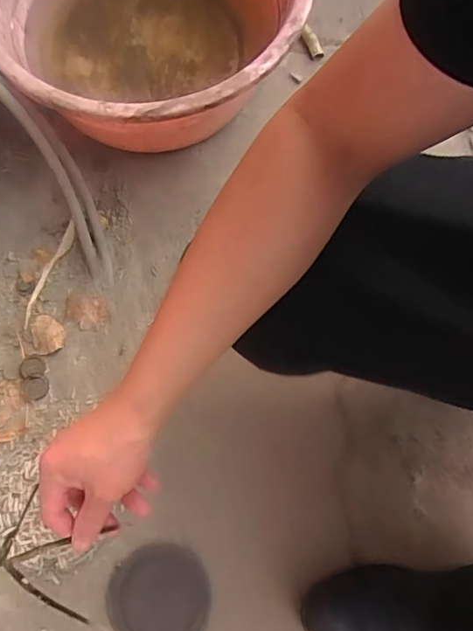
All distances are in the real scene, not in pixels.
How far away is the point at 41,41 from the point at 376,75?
66.7 cm

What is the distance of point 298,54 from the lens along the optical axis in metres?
0.84

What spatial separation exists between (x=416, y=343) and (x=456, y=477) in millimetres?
352

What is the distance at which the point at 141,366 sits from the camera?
0.39 meters

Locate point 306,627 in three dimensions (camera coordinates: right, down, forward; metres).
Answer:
(0.079, 0.360, 0.610)

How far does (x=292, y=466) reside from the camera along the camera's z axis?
26.33 inches

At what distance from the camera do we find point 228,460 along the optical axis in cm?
66.0

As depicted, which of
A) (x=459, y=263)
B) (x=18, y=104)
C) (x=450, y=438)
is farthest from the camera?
(x=450, y=438)

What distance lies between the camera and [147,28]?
79.6 cm

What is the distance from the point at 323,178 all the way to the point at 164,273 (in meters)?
0.44

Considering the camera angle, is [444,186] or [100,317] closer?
[444,186]

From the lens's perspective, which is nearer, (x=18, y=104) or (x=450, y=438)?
(x=18, y=104)

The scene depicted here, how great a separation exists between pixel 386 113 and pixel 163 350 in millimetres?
220

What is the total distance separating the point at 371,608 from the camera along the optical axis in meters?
0.57

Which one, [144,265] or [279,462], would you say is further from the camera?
[144,265]

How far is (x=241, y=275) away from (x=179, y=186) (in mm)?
457

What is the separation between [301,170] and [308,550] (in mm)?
510

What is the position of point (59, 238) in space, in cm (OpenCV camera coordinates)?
(-26.9, -11.8, 75.2)

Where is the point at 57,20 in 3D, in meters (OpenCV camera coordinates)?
(-0.275, -0.453, 0.747)

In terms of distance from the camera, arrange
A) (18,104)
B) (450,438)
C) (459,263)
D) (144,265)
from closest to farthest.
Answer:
(459,263) → (18,104) → (450,438) → (144,265)

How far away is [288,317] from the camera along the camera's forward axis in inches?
16.29

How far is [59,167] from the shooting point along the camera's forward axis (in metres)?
0.66

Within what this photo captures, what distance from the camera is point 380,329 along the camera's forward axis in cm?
41.2
